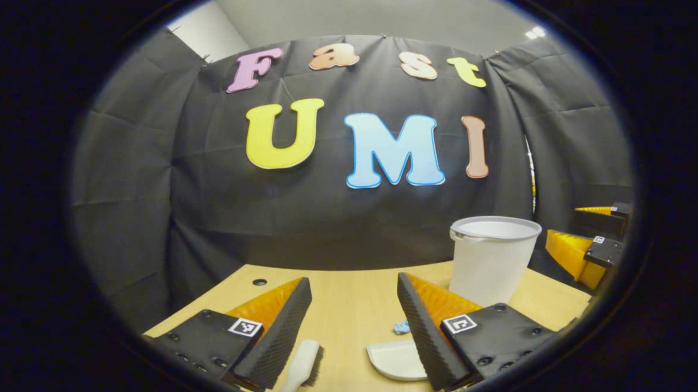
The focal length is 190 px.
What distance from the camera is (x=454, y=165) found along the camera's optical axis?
2.278ft

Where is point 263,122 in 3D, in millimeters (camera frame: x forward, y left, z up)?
(682, 362, 352)

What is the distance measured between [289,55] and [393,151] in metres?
0.80

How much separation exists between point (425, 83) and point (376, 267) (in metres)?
0.96

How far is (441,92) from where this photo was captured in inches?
27.12

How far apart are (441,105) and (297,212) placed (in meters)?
0.82

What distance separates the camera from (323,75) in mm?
688

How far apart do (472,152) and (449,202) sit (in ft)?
0.93

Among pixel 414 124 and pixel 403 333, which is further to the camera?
pixel 414 124

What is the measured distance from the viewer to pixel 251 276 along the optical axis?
615mm

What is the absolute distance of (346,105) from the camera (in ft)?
2.25

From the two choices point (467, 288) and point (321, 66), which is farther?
point (321, 66)

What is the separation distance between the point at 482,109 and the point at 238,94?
1.24m

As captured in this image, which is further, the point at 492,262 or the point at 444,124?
the point at 444,124

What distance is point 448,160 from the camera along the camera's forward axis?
694mm

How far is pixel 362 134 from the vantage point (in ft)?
2.25

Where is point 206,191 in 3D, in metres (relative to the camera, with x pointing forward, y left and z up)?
(0.686, 0.655, 0.022)

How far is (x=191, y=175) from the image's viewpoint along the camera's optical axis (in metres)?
0.68

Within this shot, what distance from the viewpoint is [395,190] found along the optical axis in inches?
27.44

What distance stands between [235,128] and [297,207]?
501 mm

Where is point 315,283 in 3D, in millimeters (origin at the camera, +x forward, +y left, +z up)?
(610, 120, -359)
